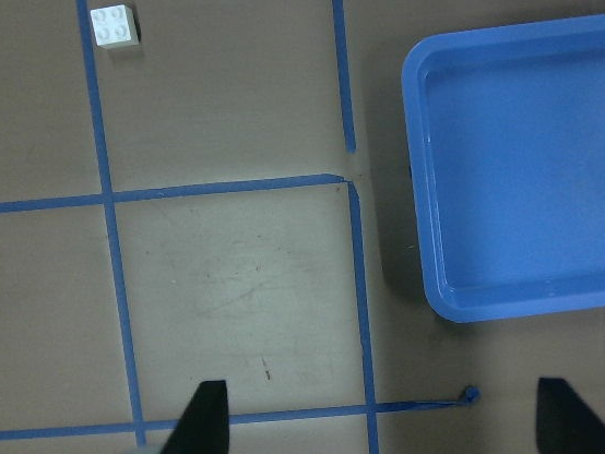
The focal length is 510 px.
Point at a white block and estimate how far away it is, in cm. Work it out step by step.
Location: (114, 21)
Endpoints: (94, 30), (134, 23)
Span in the image = sqrt((134 - 94)^2 + (30 - 23)^2) = 41 px
True span ≈ 3.6 cm
Depth = focal length * true span / span in the image = 510 * 3.6 / 41 = 44.8 cm
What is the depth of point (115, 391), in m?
0.508
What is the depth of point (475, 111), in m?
0.466
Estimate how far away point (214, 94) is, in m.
0.469
